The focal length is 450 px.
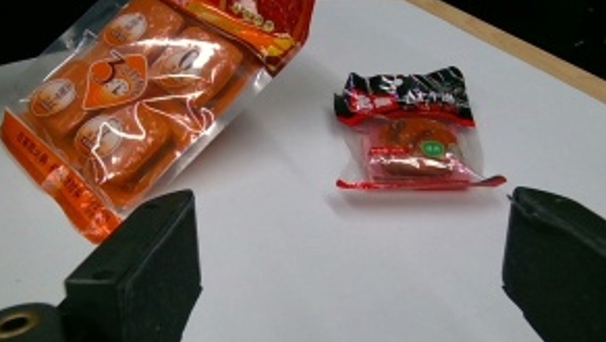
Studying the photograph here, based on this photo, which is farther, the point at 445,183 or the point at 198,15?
the point at 198,15

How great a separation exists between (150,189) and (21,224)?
89 mm

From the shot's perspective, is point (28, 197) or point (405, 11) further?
point (405, 11)

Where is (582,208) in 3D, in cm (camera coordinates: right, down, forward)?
(5.3, 0.7, 8.4)

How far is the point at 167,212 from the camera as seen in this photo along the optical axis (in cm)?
8.7

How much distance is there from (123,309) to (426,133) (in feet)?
1.00

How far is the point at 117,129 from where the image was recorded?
33.8cm

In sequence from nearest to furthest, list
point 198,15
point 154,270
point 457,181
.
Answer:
point 154,270, point 457,181, point 198,15

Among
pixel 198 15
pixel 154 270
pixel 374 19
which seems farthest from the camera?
pixel 374 19

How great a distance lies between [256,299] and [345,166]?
131 mm

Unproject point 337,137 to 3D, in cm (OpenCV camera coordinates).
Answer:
(2.9, -2.7, 37.6)

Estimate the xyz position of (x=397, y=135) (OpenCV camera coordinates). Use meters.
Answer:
(0.071, -0.026, 0.340)

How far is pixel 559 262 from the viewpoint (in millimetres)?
78

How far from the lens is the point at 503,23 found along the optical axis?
153.0 cm

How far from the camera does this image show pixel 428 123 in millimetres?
353

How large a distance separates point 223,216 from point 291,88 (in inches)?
6.74

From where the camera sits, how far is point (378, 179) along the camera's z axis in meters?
0.32

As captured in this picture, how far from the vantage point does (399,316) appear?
25.0cm

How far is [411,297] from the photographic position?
259mm

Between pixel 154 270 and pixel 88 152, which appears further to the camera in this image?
pixel 88 152

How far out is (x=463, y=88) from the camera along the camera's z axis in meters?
0.40

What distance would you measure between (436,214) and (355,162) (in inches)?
2.98

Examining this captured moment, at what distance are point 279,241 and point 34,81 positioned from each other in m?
0.26
